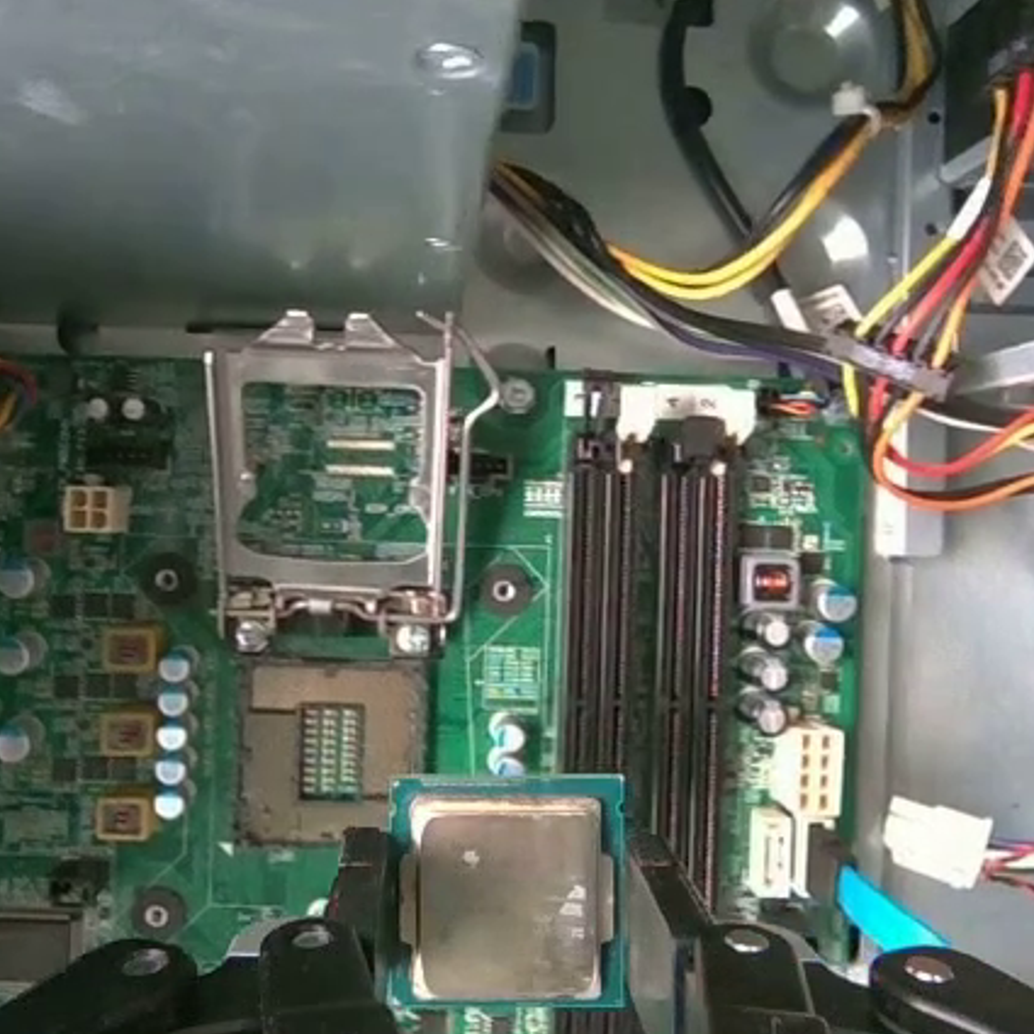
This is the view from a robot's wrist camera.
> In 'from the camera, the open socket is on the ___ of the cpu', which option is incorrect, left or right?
Right
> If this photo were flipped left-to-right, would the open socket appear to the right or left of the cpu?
Right
